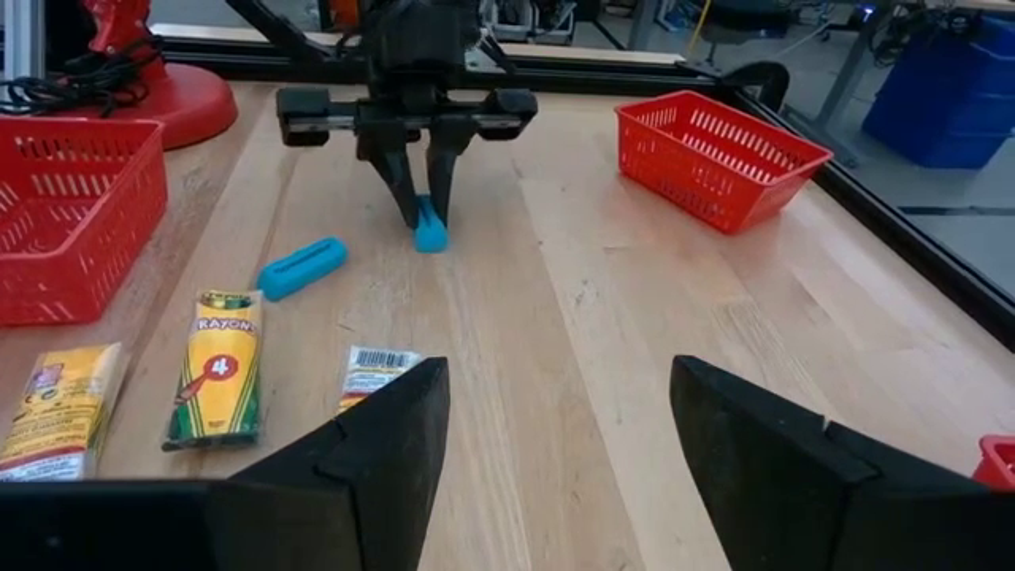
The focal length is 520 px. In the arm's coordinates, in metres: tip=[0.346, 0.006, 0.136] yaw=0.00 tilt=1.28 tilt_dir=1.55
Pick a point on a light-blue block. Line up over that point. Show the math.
Light-blue block: pixel (430, 232)
Spot straight below the gripper: below the picture
Offset right in the picture ≈ -0.060 m
Offset up in the picture ≈ 0.233 m
Picture right, in the arm's axes = (cos(yaw), sin(yaw)) = (cos(0.00), sin(0.00)) = (1.000, 0.000)
Picture up, in the arm's axes = (-sin(yaw), cos(yaw)) = (0.000, 1.000)
Move = offset right × picture right + offset up × picture up = -0.060 × (1.000, 0.000) + 0.233 × (0.000, 1.000) = (-0.060, 0.233) m
Target = tip + move = (0.346, 0.006) + (-0.060, 0.233) = (0.286, 0.239) m
Length of the move = √((-0.060)² + 0.233²) = 0.241 m
Lined up before the move (within 0.02 m)? 0.241 ≥ 0.02, so no
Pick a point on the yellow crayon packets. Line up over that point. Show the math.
Yellow crayon packets: pixel (216, 365)
Spot straight below the gripper: below the picture
Offset right in the picture ≈ -0.145 m
Offset up in the picture ≈ 0.096 m
Picture right, in the arm's axes = (cos(yaw), sin(yaw)) = (cos(0.00), sin(0.00)) = (1.000, 0.000)
Picture up, in the arm's axes = (-sin(yaw), cos(yaw)) = (0.000, 1.000)
Move = offset right × picture right + offset up × picture up = -0.145 × (1.000, 0.000) + 0.096 × (0.000, 1.000) = (-0.145, 0.096) m
Target = tip + move = (0.346, 0.006) + (-0.145, 0.096) = (0.201, 0.102) m
Length of the move = √((-0.145)² + 0.096²) = 0.174 m
Lined up before the move (within 0.02 m)? 0.174 ≥ 0.02, so no
